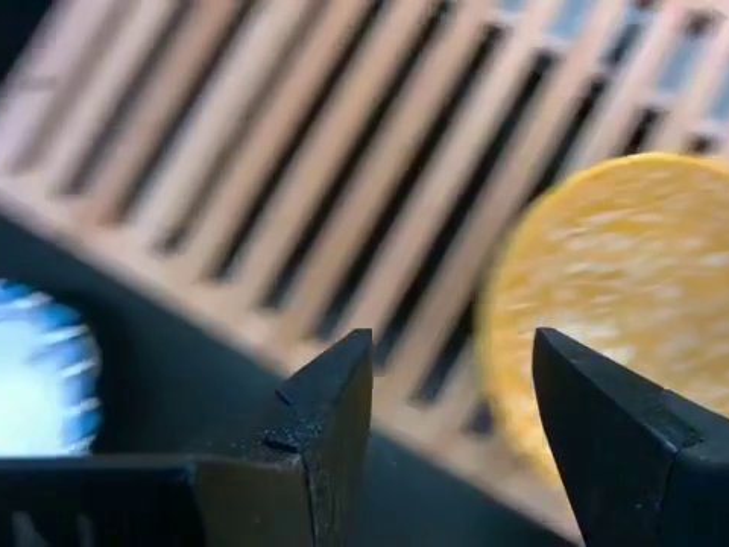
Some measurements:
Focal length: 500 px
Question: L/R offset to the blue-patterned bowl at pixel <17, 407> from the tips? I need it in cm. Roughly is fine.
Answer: left by 33 centimeters

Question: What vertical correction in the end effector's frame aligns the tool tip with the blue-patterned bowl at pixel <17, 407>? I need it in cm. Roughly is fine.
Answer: down by 18 centimeters

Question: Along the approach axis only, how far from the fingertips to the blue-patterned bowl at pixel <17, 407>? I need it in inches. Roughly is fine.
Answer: about 9 inches

